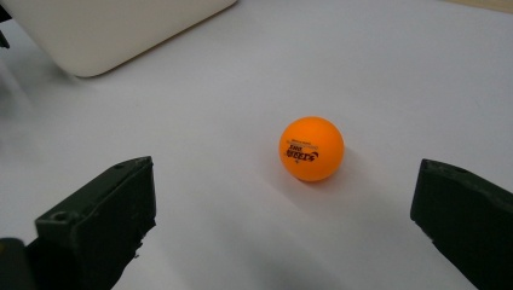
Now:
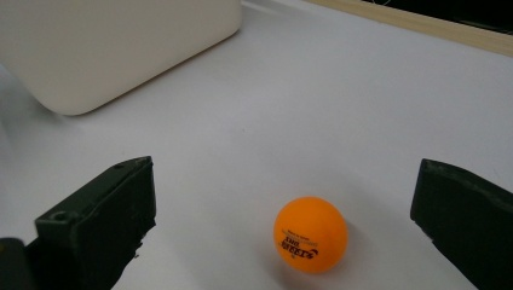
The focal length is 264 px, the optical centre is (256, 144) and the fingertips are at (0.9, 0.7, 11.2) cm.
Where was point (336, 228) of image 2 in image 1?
[334, 138]
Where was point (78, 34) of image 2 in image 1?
out of view
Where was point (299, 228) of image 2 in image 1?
[301, 137]
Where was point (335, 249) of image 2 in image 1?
[333, 157]
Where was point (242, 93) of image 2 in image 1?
[244, 52]
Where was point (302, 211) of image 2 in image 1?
[304, 124]
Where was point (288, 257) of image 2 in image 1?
[292, 163]
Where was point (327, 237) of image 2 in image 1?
[326, 145]
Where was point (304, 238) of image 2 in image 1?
[306, 143]
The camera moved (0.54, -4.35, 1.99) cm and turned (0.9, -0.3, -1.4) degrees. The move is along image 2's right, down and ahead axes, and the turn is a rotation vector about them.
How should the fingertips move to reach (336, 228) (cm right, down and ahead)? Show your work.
Same point in image 1: (334, 138)
Lens distortion: small
Corrected for the turn = (334, 138) rotated by (-0.9, 0.3, 1.4) degrees = (336, 144)
Parallax in y = 144 - 228 = -84 px
Pixels from centre = 144 - 144 = 0 px
Depth = (focal length * move down - pixels from centre * move ahead) / parallax = (264 * (-4.35) - 0 * 1.99) / (-84) = (-1148.4 - 0) / (-84) = -1148.4 / (-84) = 13.7 cm
Right of the camera = (x - centre x) * depth / focal length = (336 - 256) * 13.7 / 264 = 4.2 cm
Down from the camera = (y - centre y) * depth / focal length = (228 - 144) * 13.7 / 264 = 4.4 cm
Offset = (right, down, depth) - fingertips = (4.2, 4.4, 13.7) - (0.9, 0.7, 11.2) = (3.3, 3.7, 2.5) cm
Between the fingers? no
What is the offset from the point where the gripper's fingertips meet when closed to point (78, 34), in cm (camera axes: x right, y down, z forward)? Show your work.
Same point in image 1: out of view, so can't triangulate
Depth ~ 21.4 cm
Right of the camera ~ -14.6 cm
Down from the camera ~ -9.1 cm
Offset = (right, down, depth) - fingertips = (-14.6, -9.1, 21.4) - (0.9, 0.7, 11.2) = (-15.5, -9.8, 10.2) cm
Between the fingers? no
